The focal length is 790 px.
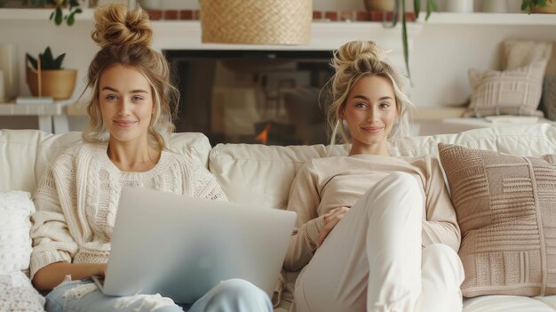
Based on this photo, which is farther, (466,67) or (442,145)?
(466,67)

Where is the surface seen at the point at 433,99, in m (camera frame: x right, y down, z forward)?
(0.95, -0.35, 4.80)

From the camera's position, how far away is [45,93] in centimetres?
426

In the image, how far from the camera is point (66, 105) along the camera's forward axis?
4215mm

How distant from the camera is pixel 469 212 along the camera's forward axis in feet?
6.82

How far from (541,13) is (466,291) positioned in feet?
9.92

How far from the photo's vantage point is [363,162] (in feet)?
7.25

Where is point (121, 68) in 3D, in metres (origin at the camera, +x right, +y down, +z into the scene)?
(-0.41, -0.23, 2.08)

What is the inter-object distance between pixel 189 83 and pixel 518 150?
2512 mm

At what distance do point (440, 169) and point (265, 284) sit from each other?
2.40 feet

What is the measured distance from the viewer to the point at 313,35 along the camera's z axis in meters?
4.46

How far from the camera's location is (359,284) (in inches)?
65.7

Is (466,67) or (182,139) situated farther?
(466,67)

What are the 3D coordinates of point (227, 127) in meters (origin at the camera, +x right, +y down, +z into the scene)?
(-0.29, -0.17, 4.62)

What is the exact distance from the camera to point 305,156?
7.70 feet

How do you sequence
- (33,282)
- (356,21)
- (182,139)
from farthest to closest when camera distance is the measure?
(356,21) > (182,139) > (33,282)

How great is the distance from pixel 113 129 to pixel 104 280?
0.48 meters

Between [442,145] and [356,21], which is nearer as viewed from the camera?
[442,145]

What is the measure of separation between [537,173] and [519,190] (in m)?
0.08

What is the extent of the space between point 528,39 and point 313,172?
307cm

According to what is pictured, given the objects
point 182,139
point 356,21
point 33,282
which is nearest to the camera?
point 33,282

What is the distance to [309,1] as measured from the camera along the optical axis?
1.50 metres

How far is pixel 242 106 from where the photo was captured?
4.63 m
